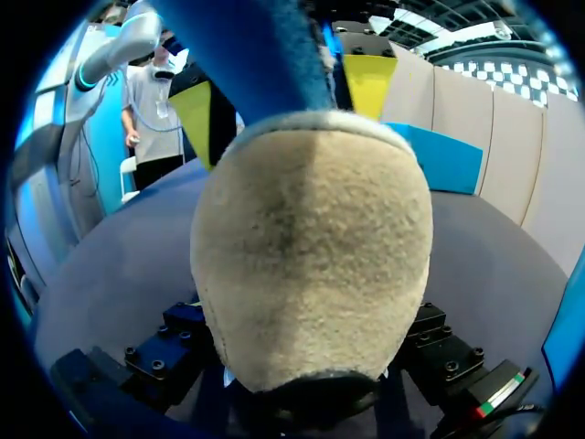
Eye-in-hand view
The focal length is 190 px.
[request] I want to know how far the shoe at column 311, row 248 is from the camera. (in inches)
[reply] ~1.8 inches
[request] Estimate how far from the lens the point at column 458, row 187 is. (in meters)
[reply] ~0.391 meters
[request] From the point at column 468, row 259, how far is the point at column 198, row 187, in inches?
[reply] ~19.3 inches
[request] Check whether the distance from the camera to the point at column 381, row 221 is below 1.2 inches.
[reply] no
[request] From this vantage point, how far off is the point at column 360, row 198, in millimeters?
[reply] ~45 millimeters
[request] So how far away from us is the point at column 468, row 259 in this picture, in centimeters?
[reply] ~17.2 centimeters
